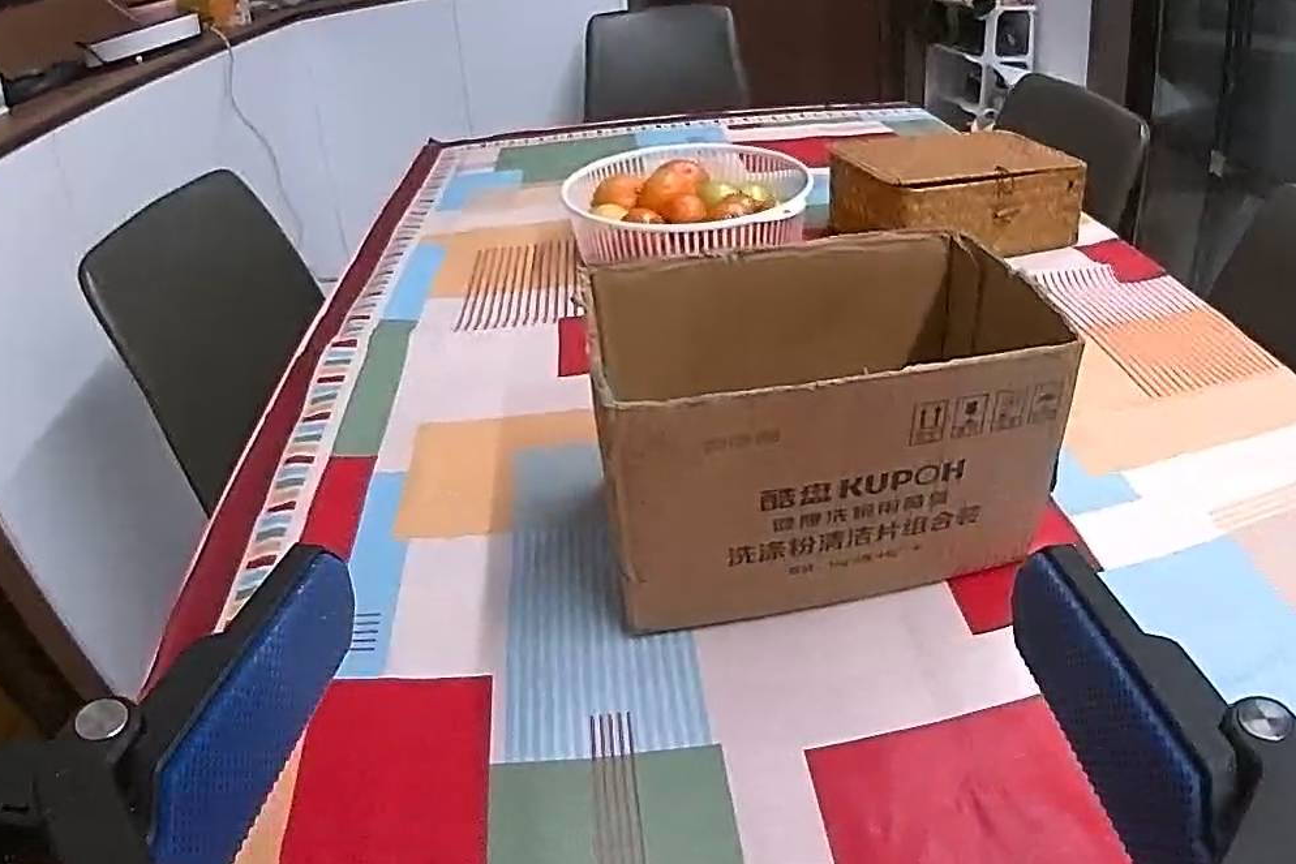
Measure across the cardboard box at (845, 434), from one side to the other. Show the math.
Physical span ≈ 20.4 cm
Edges: (820, 241), (867, 594)
Apparent span = √((867 − 820)² + (594 − 241)²) = 356 px
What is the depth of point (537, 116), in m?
2.132
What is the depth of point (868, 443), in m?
0.354
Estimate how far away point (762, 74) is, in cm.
264.9
